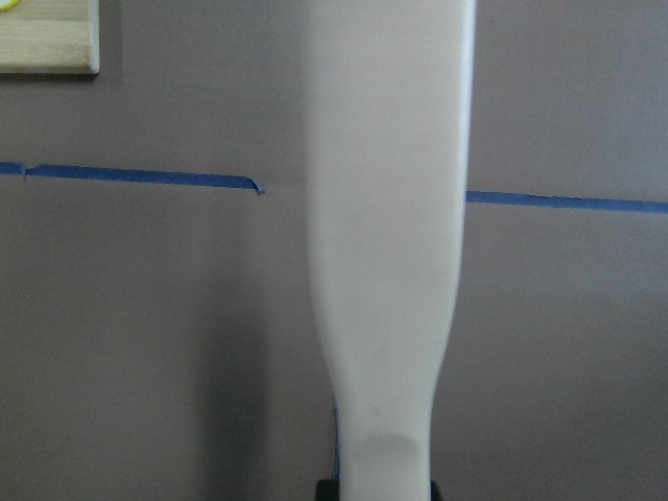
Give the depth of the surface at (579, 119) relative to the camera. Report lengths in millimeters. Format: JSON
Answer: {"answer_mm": 438}
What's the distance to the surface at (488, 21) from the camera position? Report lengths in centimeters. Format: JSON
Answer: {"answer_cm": 42.7}
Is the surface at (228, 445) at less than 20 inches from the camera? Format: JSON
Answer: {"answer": true}
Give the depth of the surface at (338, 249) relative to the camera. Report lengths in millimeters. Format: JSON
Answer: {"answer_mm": 126}
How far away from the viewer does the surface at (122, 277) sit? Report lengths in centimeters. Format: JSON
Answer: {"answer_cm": 40.1}
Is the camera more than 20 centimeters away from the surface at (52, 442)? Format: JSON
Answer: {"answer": true}
